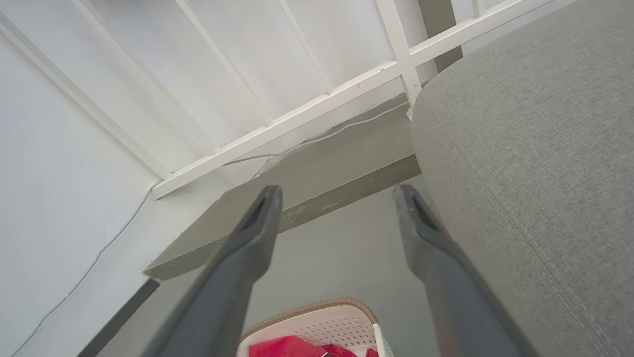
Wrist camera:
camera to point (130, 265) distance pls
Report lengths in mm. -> 930
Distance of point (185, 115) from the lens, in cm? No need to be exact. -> 81
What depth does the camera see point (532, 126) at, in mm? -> 251
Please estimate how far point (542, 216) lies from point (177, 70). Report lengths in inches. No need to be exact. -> 41
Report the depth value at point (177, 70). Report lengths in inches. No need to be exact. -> 37
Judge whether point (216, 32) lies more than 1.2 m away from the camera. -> No.
